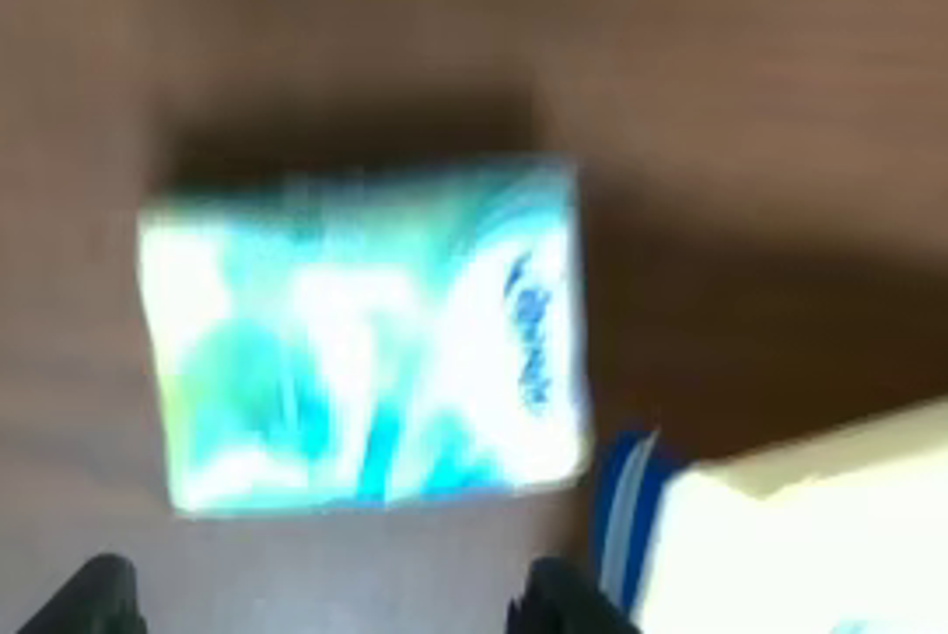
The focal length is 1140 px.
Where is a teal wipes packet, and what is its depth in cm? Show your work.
Position in the image: (358, 302)
Endpoints: (156, 361), (577, 320)
Size in the image = √((577 − 156)² + (361 − 320)²) = 423 px
True size ≈ 7.0 cm
Depth = focal length × true size ÷ size in the image = 1140 × 7.0 ÷ 423 = 18.9 cm
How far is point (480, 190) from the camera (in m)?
0.19
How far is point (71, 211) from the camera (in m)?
0.21
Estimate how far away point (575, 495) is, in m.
0.22
